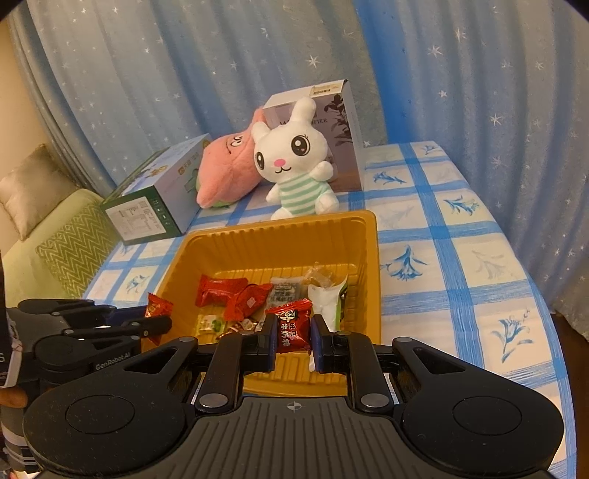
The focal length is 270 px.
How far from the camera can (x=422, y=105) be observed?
1.679 ft

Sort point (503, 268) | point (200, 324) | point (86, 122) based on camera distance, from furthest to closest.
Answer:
point (86, 122)
point (200, 324)
point (503, 268)

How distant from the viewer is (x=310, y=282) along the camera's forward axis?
0.337 meters

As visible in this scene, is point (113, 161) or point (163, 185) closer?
point (163, 185)

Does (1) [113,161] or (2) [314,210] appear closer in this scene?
(2) [314,210]

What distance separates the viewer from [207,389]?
0.061m

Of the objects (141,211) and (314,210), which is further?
(141,211)

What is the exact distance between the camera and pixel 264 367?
0.294 ft

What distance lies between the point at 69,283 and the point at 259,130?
1.153 meters

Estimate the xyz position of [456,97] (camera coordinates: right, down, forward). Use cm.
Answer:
(35.3, -34.1, 44.8)

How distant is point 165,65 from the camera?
608 mm

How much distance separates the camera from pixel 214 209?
580 millimetres

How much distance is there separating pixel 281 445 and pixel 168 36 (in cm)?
92.4

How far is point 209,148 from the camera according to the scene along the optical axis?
527mm

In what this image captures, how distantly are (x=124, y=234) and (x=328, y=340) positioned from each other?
2.069ft

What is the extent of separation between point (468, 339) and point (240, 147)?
483 millimetres

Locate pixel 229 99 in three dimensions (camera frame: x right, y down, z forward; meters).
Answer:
(-0.176, -0.425, 0.652)

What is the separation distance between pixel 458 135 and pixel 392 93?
18.0 cm

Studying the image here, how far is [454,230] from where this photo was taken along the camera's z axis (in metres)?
0.342

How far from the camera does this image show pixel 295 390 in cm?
20.3

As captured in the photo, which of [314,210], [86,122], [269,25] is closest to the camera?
[314,210]

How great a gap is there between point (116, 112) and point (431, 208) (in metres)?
1.152

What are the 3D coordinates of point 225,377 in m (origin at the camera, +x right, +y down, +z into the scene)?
(-0.018, 0.032, 0.067)
